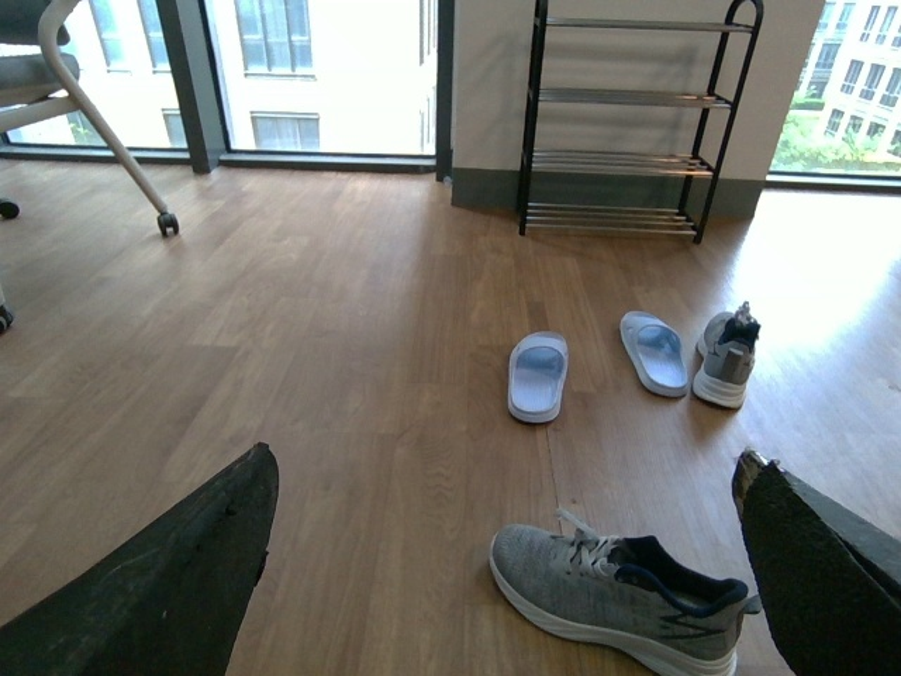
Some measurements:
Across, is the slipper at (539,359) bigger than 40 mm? yes
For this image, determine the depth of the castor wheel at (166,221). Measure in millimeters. ~1560 mm
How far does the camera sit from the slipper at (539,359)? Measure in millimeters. ~978 mm
